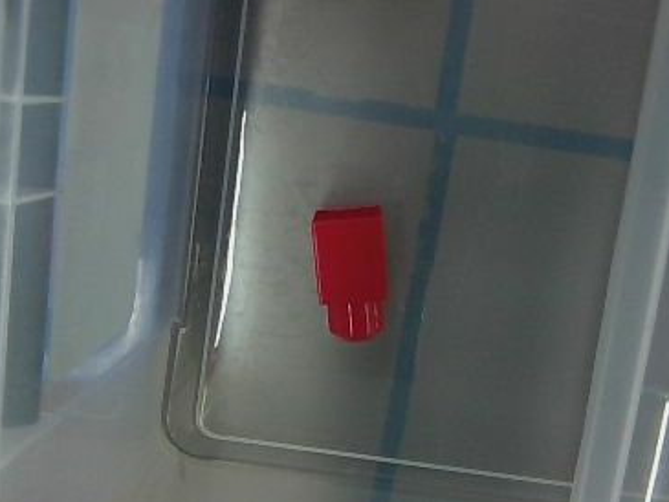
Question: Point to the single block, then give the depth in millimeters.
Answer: (350, 272), 371 mm

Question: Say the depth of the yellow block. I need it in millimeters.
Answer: No yellow block in this image

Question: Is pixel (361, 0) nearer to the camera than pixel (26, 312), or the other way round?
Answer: Pixel (26, 312)

